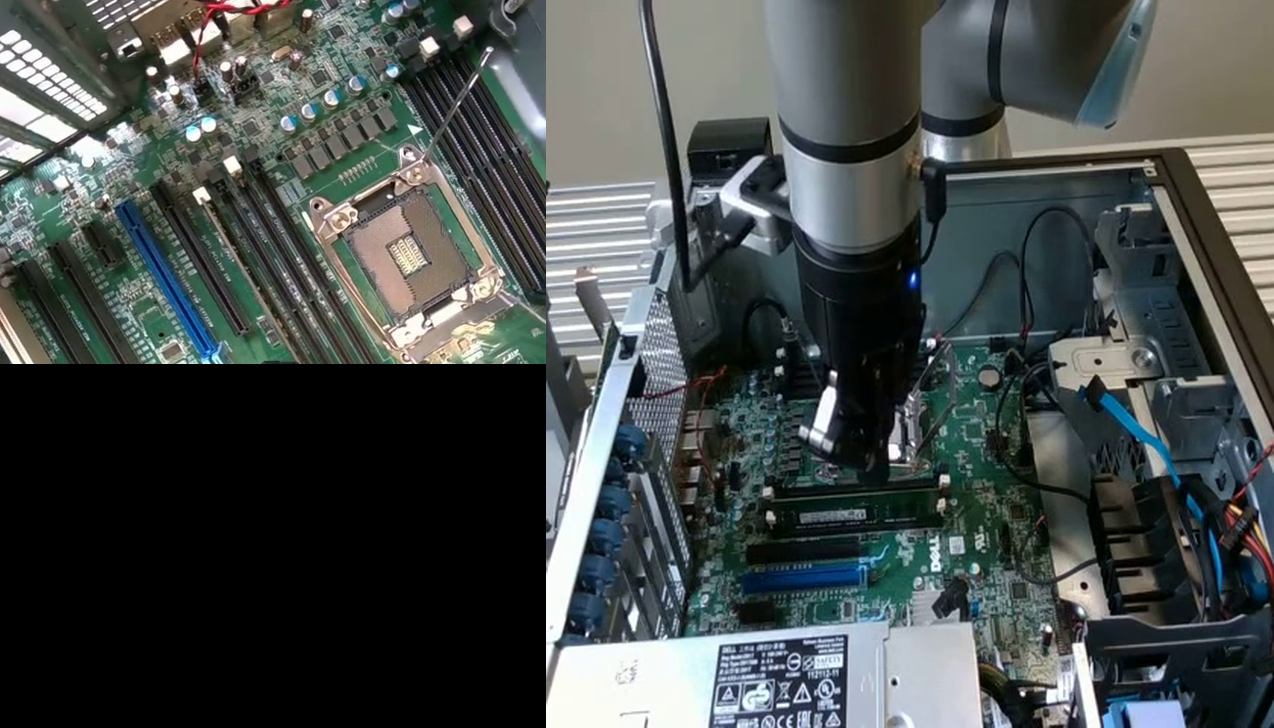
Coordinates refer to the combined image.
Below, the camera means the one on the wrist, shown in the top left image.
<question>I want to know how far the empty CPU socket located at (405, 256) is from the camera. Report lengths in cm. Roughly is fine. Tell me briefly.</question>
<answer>I'd estimate 22 cm.</answer>
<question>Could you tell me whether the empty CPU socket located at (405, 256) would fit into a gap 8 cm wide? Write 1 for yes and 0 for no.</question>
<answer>1</answer>
